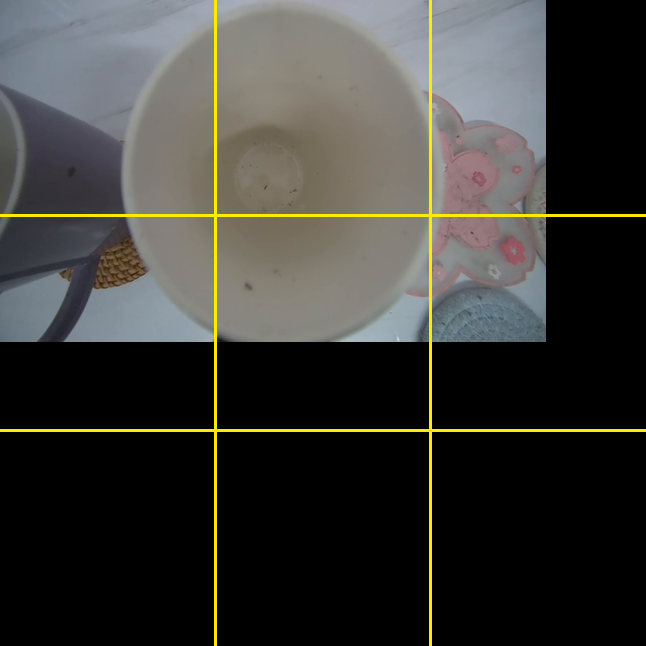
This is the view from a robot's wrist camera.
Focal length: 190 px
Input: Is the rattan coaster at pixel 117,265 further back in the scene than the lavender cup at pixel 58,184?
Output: yes
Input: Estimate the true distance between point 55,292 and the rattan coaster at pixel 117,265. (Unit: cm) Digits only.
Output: 5.1
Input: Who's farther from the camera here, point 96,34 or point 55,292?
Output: point 96,34
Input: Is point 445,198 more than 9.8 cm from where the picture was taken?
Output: yes
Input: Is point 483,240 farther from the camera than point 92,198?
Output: yes
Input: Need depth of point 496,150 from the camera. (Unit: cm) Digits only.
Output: 16.4
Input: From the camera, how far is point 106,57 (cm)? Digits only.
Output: 18.2
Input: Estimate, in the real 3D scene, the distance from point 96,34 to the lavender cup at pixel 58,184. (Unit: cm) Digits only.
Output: 18.3
